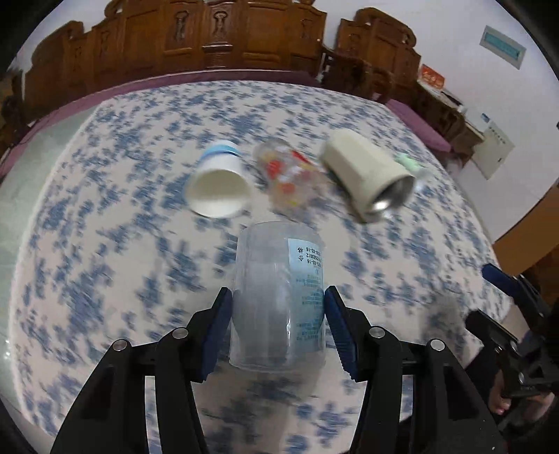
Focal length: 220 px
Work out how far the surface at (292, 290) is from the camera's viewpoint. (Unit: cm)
10.4

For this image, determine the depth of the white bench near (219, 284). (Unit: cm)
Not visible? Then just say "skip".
skip

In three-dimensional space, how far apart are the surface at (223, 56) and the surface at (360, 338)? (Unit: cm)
132.1

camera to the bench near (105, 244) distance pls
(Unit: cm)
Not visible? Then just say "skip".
19.7

